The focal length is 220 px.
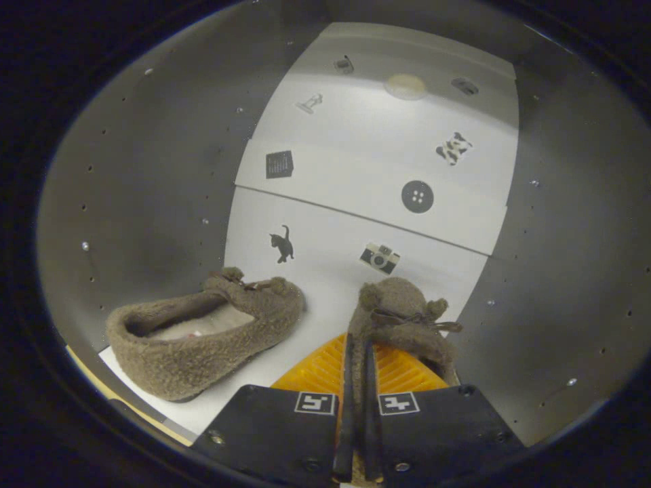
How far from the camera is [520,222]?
175 millimetres

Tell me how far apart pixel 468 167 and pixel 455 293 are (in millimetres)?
184

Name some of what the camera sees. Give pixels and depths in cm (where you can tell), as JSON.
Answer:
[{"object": "white-walled shoe cabinet", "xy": [153, 169]}, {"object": "round button", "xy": [416, 196], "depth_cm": 23.5}, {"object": "cabinet floor", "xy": [323, 299], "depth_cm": 27.9}, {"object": "black cat", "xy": [283, 245], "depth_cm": 27.9}]

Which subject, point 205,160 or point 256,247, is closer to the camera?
point 205,160

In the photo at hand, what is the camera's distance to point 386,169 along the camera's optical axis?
9.38 inches

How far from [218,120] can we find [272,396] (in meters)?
0.270

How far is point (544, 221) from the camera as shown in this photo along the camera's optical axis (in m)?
0.134

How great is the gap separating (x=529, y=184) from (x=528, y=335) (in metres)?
0.192

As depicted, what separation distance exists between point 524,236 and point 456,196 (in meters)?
0.098

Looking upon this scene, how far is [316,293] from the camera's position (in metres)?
0.279

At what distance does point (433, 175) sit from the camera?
0.227 m

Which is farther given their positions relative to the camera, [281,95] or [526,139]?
[281,95]

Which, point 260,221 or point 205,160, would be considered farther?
point 260,221

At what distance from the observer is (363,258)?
260 mm

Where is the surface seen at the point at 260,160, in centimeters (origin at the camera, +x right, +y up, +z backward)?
(-8.8, 12.5, -26.7)

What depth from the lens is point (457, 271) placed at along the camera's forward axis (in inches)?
9.28

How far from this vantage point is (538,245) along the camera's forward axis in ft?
0.453

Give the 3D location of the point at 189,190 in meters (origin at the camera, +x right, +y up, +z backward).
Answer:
(-0.147, 0.065, -0.199)
